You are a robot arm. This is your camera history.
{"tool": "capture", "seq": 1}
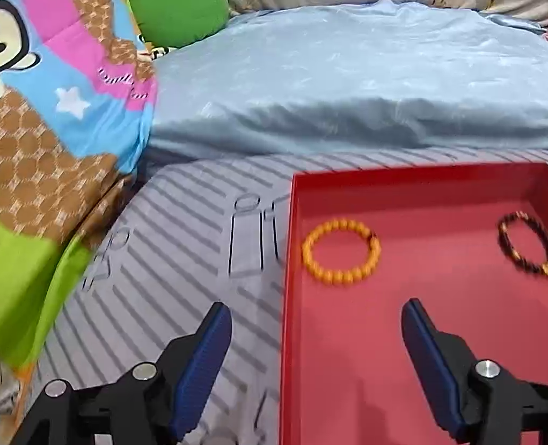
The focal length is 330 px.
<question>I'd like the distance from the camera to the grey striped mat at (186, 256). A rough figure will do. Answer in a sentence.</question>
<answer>It's about 29cm away.</answer>
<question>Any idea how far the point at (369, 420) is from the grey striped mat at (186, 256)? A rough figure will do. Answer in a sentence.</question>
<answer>I get 20cm.</answer>
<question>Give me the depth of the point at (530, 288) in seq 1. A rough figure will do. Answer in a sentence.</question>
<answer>I'd estimate 19cm.</answer>
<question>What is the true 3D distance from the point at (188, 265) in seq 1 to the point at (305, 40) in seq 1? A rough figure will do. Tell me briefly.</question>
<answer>Around 61cm.</answer>
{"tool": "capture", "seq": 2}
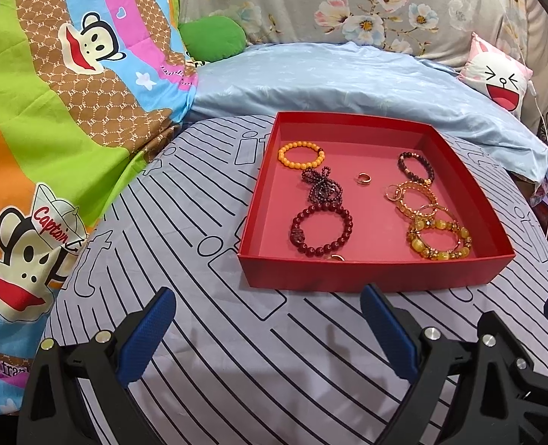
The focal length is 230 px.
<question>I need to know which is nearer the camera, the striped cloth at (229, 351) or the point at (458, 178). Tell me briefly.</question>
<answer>Closer: the striped cloth at (229, 351)</answer>
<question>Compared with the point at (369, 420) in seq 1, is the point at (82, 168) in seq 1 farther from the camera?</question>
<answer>Yes.</answer>
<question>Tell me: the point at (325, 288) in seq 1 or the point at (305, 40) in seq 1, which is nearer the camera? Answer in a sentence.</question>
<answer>That would be the point at (325, 288) in seq 1.</answer>
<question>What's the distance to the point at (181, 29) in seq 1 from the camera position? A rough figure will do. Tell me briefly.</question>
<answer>84cm.</answer>
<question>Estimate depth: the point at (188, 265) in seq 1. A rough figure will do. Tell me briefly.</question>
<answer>Around 28cm.</answer>
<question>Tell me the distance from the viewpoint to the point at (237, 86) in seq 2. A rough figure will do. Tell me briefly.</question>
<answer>Maybe 46cm.</answer>
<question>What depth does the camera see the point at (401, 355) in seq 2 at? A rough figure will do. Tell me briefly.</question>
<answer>About 6cm.</answer>
